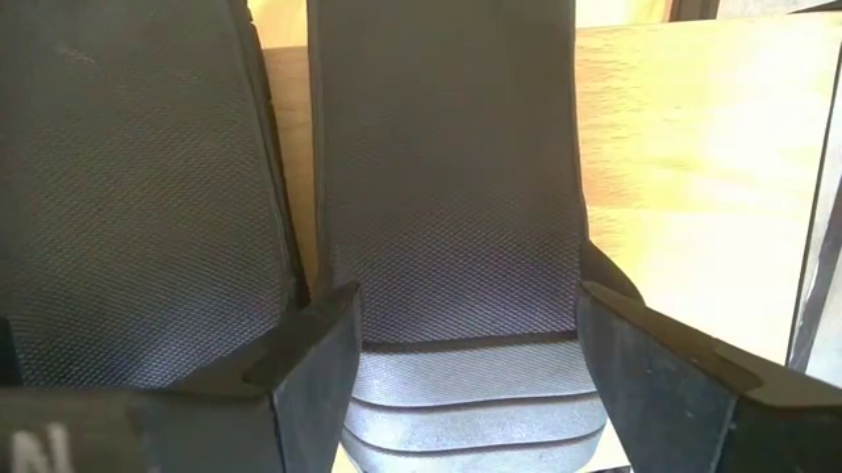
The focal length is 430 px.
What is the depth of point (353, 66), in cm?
12.7
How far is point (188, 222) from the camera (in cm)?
11.4
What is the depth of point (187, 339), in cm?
11.4
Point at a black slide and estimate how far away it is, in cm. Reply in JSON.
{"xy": [454, 224], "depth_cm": 12.3}
